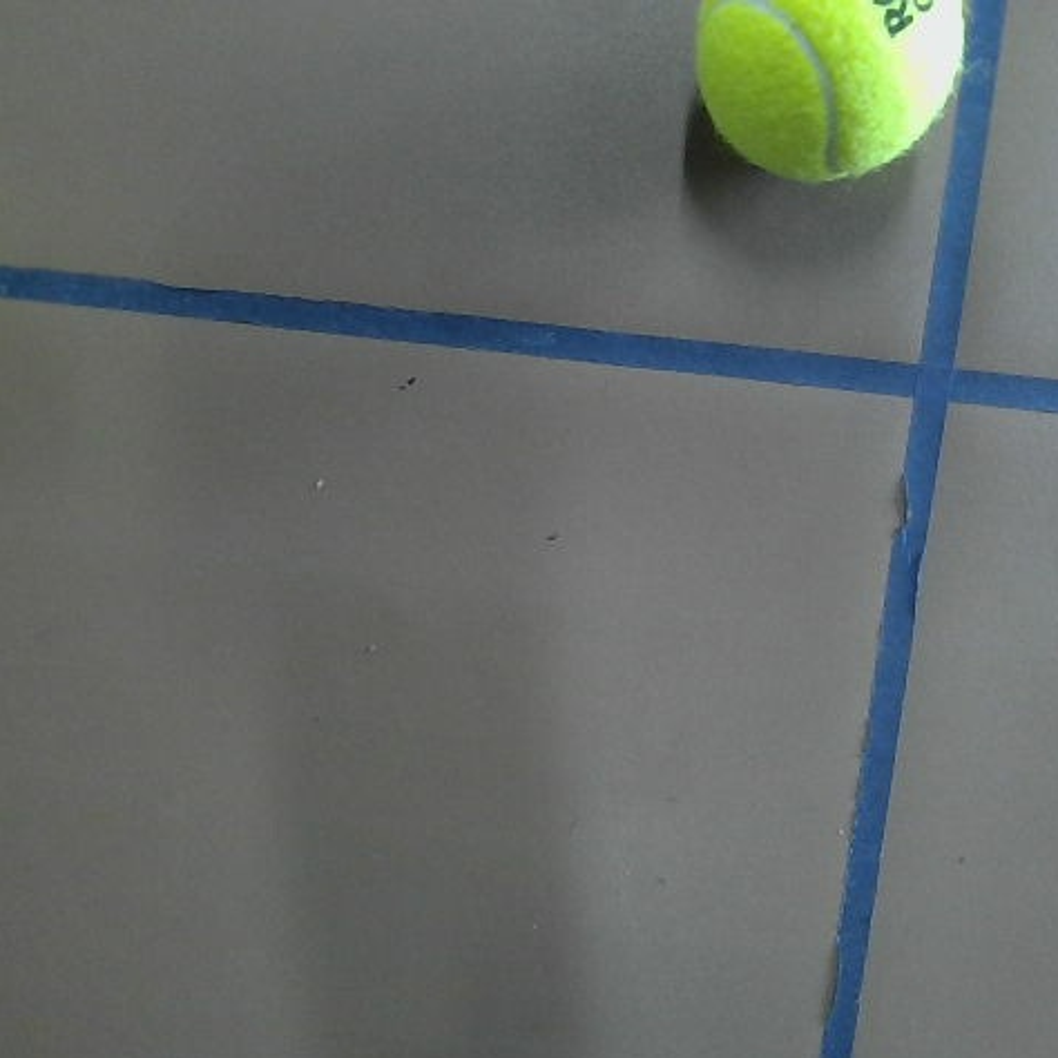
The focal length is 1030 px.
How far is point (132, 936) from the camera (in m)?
0.34
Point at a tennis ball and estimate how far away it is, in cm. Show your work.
Position in the image: (829, 79)
Edges: (699, 91), (956, 91)
Apparent span = 956 - 699 = 257 px
Real span ~ 6.6 cm
Distance from the camera = focal length * real span / apparent span = 1030 * 6.6 / 257 = 26.5 cm
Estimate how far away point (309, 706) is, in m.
0.33
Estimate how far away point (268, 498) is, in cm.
32.5
